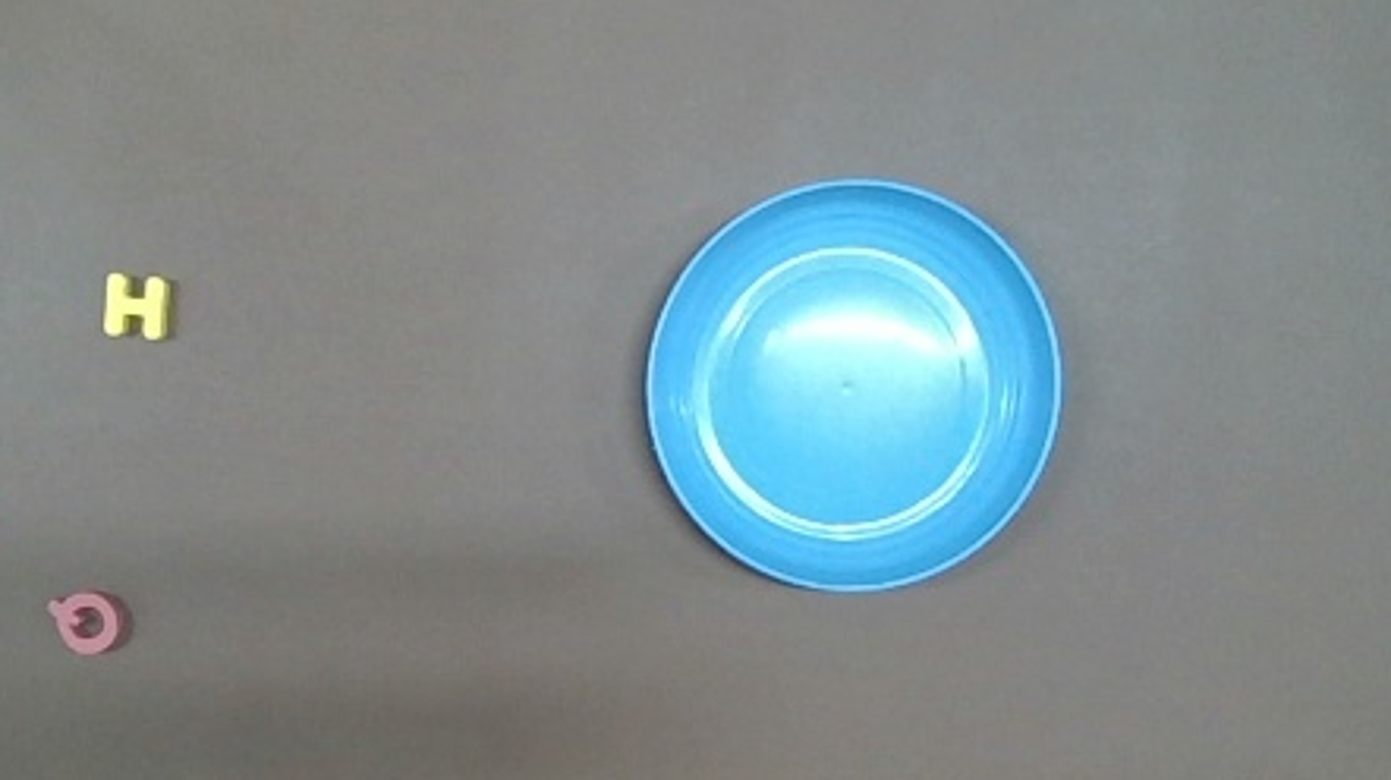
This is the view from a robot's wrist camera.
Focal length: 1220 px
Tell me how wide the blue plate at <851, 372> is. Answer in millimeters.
about 196 millimeters
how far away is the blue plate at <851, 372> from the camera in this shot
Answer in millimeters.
about 602 millimeters
